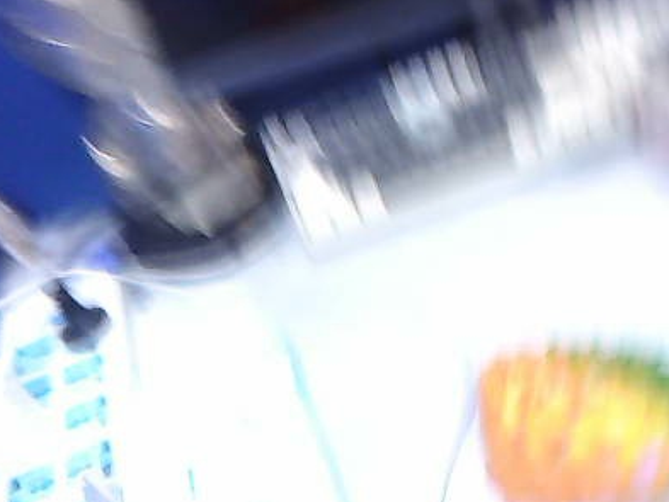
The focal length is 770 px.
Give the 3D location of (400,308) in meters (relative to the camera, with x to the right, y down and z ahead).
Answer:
(0.053, 0.046, 0.617)

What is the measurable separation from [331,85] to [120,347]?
0.333m

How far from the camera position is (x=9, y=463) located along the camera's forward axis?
568 millimetres

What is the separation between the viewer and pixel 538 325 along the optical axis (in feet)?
1.849

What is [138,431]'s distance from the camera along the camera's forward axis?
20.92 inches

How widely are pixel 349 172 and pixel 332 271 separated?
0.310ft

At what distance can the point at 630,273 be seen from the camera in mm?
575

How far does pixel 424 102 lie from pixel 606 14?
0.217 metres

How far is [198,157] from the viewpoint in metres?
0.682

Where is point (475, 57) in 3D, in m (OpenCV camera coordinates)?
(0.141, -0.194, 0.759)

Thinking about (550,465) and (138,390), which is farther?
(138,390)

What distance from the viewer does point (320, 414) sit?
566 mm

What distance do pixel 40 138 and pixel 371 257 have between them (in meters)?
0.345

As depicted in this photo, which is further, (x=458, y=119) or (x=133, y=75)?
(x=458, y=119)

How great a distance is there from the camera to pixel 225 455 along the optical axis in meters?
0.499

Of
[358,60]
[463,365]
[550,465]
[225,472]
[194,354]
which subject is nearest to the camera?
[550,465]

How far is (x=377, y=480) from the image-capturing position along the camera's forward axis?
1.685 ft

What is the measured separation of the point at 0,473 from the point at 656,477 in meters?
0.434

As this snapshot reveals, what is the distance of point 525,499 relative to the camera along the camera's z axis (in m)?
0.413

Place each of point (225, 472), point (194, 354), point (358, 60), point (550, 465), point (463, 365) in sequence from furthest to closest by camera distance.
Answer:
point (358, 60) > point (194, 354) > point (463, 365) > point (225, 472) > point (550, 465)

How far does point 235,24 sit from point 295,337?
245 millimetres

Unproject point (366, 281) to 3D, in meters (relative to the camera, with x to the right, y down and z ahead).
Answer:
(0.027, 0.026, 0.650)
